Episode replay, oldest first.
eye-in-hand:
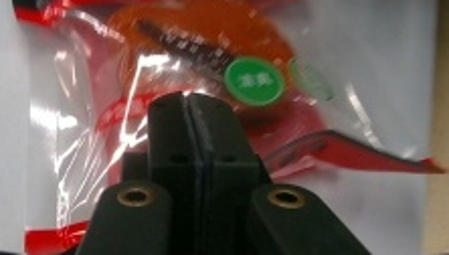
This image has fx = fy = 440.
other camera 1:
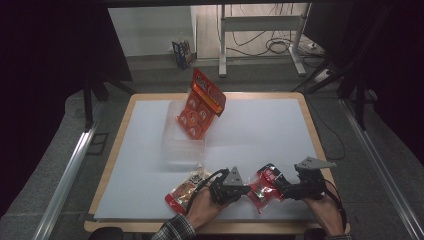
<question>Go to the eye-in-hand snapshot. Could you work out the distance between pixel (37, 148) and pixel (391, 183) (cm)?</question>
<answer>11.8cm</answer>
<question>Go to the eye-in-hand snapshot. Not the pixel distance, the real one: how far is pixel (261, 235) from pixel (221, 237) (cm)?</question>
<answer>1.3cm</answer>
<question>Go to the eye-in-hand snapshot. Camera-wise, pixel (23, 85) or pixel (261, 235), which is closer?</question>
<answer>pixel (261, 235)</answer>
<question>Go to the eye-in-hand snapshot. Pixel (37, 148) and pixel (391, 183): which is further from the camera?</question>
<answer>pixel (391, 183)</answer>
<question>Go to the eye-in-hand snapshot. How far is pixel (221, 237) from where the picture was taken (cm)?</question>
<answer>8.1cm</answer>
